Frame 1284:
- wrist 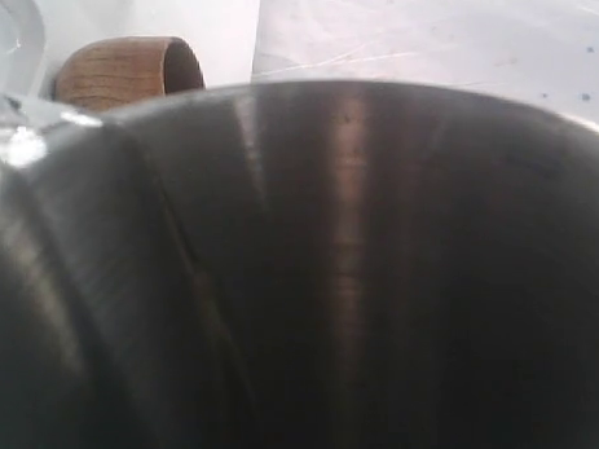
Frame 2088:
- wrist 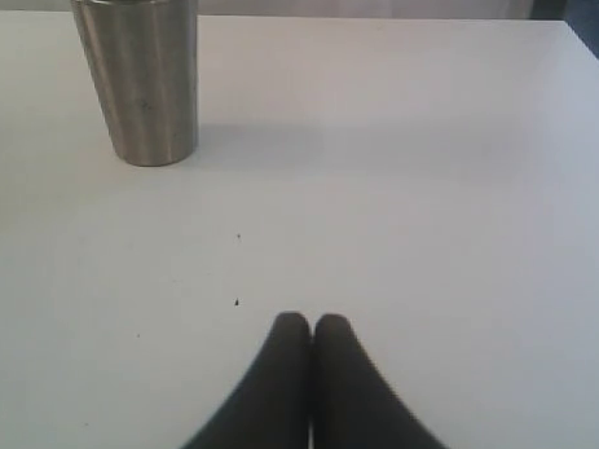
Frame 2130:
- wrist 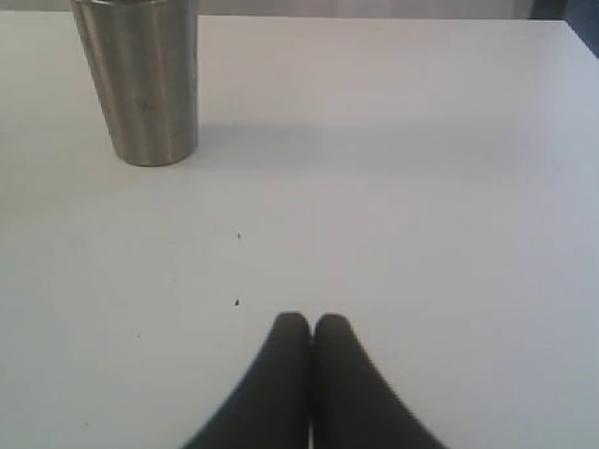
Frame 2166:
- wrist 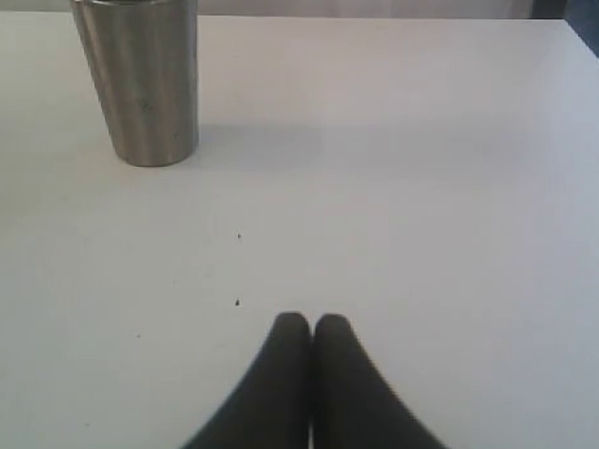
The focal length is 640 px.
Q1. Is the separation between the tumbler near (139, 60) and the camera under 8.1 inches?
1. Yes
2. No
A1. 2.

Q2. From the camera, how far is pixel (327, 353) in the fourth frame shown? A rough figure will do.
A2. 4 inches

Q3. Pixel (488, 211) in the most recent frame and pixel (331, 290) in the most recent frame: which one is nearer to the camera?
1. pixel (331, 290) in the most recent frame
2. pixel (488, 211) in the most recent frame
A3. 1.

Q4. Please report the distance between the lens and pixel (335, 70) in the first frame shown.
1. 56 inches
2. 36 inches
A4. 2.

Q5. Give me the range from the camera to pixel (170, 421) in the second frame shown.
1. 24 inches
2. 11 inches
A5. 2.

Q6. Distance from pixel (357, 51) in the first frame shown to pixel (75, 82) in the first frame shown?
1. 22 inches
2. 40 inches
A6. 1.

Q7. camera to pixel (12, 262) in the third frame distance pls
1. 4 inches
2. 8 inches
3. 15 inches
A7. 3.

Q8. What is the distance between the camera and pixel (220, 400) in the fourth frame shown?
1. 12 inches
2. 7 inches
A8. 1.

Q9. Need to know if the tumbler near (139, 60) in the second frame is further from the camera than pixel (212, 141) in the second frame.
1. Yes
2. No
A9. 2.

